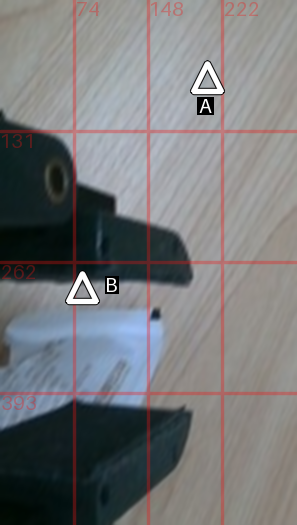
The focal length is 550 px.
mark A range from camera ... 7 inches
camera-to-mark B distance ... 6 inches
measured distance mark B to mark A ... 3 inches
